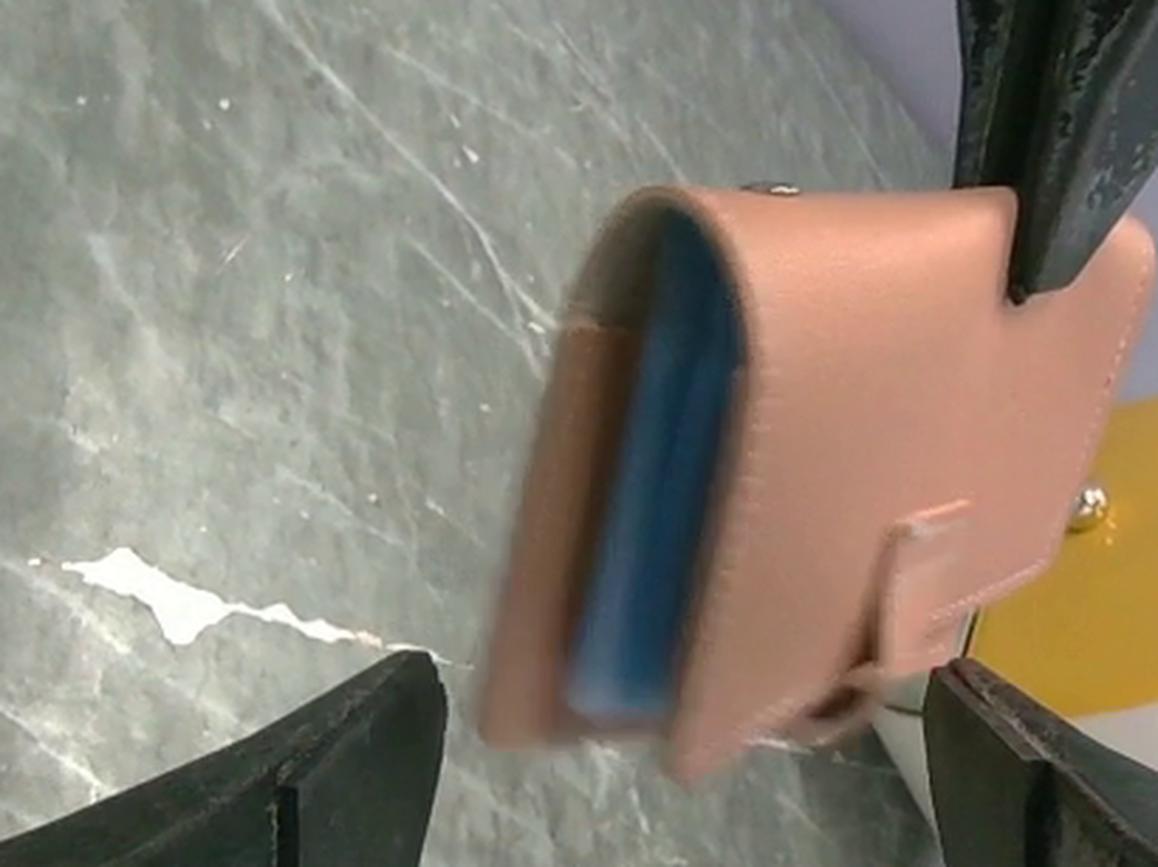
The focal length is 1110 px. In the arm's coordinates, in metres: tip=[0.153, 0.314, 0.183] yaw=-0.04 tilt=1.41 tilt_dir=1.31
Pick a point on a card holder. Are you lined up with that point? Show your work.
Card holder: at (812, 447)
Going straight down, the gripper lands at: (701, 665)
Offset right in the picture: about -0.019 m (measured in the arm's xy plane; from this camera angle, the point appears right of the landing spot)
Offset up in the picture: about 0.015 m
Picture right, in the arm's axes = (cos(yaw), sin(yaw)) = (cos(-0.04), sin(-0.04)) = (0.999, -0.040)
Picture up, in the arm's axes = (-sin(yaw), cos(yaw)) = (0.040, 0.999)
Move = offset right * picture right + offset up * picture up = -0.019 * (0.999, -0.040) + 0.015 * (0.040, 0.999) = (-0.018, 0.016) m
Goal = tip + move = (0.153, 0.314) + (-0.018, 0.016) = (0.135, 0.330) m
Distance to move = sqrt((-0.018)^2 + 0.016^2) = 0.024 m
Lined up (within 0.02 m)? 0.024 >= 0.02, so no
